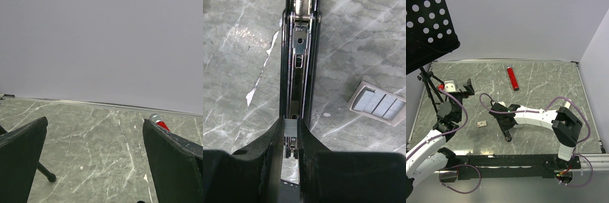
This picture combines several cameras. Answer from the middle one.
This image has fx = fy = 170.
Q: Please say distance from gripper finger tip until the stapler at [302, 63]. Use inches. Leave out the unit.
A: 2.0
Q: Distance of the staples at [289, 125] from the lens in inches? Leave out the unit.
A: 5.9
